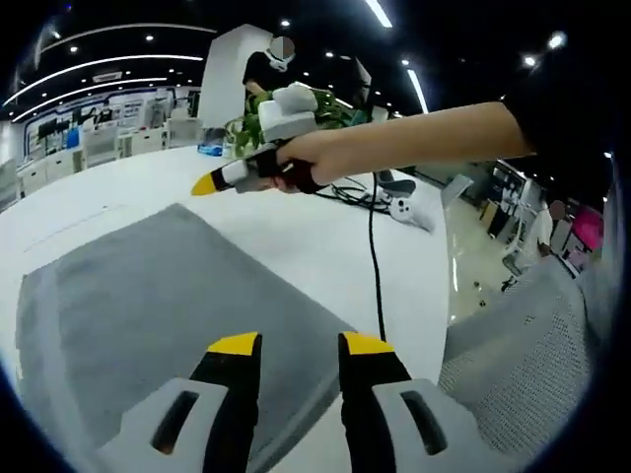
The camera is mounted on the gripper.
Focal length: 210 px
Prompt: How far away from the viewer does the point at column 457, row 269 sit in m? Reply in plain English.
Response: It's 2.19 m away.

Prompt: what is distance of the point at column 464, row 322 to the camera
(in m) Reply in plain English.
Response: Depth: 0.21 m.

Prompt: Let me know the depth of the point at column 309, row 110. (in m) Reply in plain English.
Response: It's 0.23 m away.

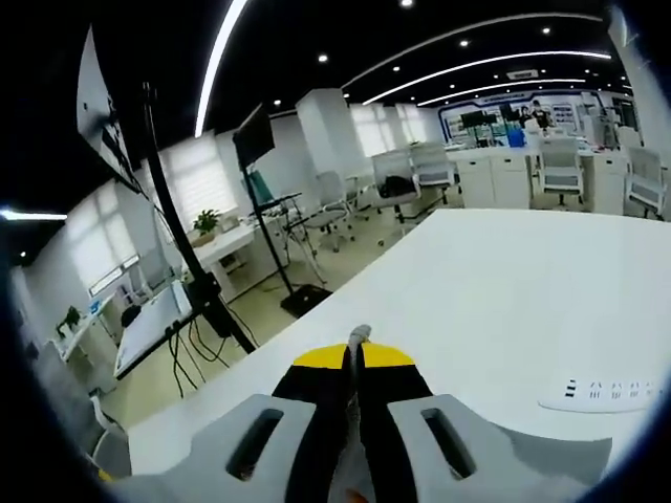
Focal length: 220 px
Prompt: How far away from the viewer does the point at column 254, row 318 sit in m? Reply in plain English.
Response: It's 1.94 m away.

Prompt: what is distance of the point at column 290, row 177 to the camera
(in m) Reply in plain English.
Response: Depth: 4.50 m.

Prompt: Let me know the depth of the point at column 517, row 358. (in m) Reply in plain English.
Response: It's 0.20 m away.

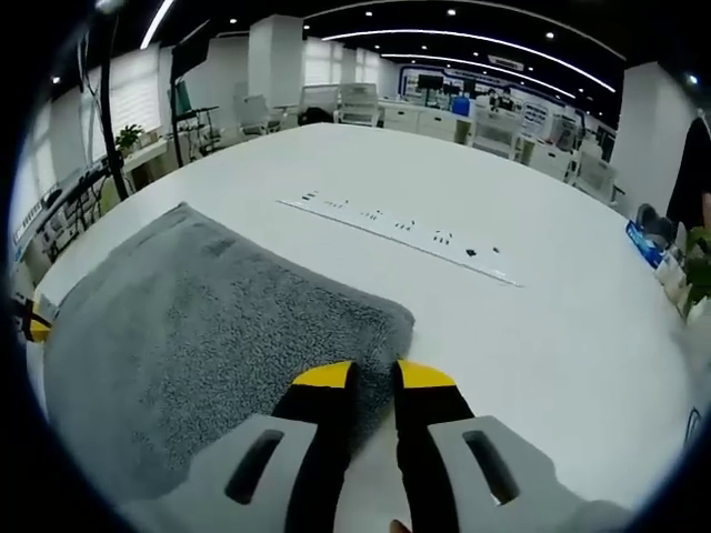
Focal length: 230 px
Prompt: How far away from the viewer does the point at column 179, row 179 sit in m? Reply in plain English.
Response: It's 0.38 m away.

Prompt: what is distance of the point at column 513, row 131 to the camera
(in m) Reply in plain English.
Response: Depth: 1.76 m.

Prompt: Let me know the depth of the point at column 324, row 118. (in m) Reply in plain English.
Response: It's 2.09 m away.

